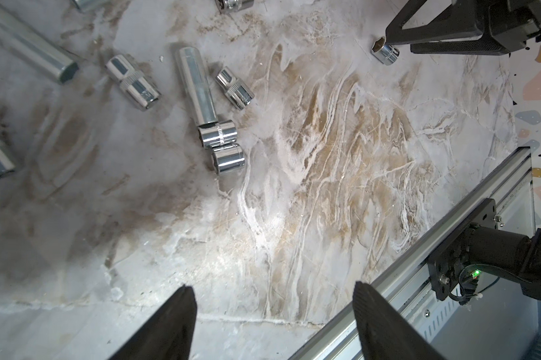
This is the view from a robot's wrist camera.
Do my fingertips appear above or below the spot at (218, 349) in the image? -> above
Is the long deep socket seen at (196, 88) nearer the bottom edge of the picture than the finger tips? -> no
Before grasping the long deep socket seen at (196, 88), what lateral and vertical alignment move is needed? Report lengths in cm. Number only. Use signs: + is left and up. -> +5.3, +6.7
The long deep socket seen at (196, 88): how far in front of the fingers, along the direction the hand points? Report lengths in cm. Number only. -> 9.4
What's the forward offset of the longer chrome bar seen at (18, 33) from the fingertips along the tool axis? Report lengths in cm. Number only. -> 6.5
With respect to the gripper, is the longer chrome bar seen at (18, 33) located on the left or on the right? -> left
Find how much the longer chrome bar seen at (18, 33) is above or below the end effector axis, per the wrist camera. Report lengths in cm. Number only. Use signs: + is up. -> +9.5
